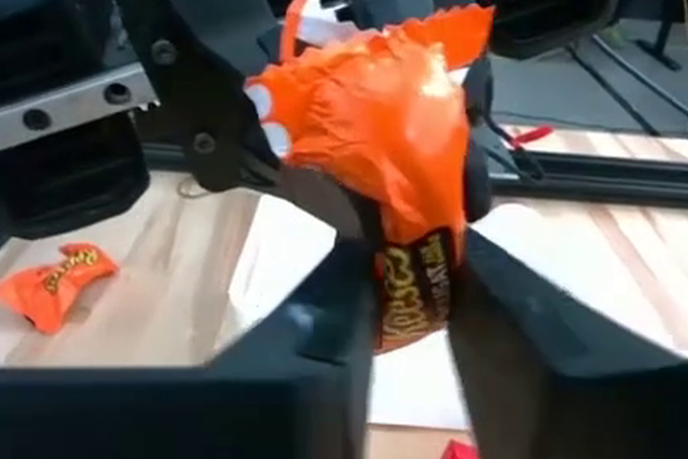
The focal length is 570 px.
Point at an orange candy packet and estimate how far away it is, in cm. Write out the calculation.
Location: (37, 292)
Edge pixels: (22, 313), (90, 245)
Span in pixels = √((90 - 22)² + (313 - 245)²) = 96 px
True span ≈ 6.2 cm
Distance from the camera = focal length · true span / span in pixels = 570 · 6.2 / 96 = 36.8 cm
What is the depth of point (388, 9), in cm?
11.5
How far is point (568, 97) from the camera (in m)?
3.155
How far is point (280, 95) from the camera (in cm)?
8.3
